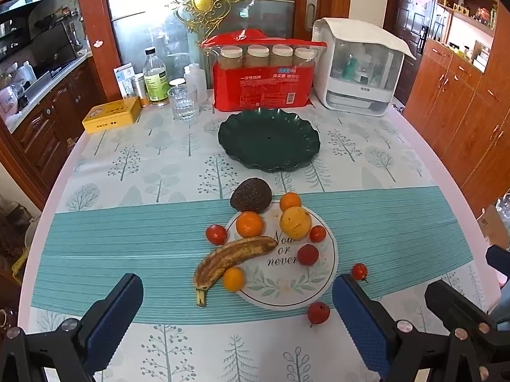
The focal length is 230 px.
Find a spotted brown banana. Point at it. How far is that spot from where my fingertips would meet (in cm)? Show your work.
Where the fingertips would meet: at (234, 271), depth ≈ 13.1 cm
Spotted brown banana: at (231, 257), depth ≈ 34.3 cm
Forward = object depth - fingertip depth = 34.3 - 13.1 = 21.2 cm
Right of the fingertips ≈ -0.5 cm
Down from the fingertips ≈ 3.5 cm
Distance = √(forward² + right² + down²) = √(21.2² + (-0.5)² + 3.5²) = 21.5 cm
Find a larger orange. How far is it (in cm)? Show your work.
Pixel: (249, 224)
Opposite edges: (235, 226), (264, 222)
Size in pixels = √((264 - 235)² + (226 - 222)²) = 29 px
Physical size ≈ 4.6 cm
Distance = focal length · physical size / size in pixels = 230 · 4.6 / 29 = 36.5 cm
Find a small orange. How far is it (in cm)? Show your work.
Pixel: (234, 278)
Opposite edges: (233, 267), (233, 292)
Size in pixels = 292 - 267 = 25 px
Physical size ≈ 3.7 cm
Distance = focal length · physical size / size in pixels = 230 · 3.7 / 25 = 34.0 cm
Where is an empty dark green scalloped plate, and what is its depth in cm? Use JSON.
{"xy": [269, 139], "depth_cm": 54.0}
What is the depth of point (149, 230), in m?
0.407
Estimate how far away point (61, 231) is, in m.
0.407
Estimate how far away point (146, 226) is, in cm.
41.1
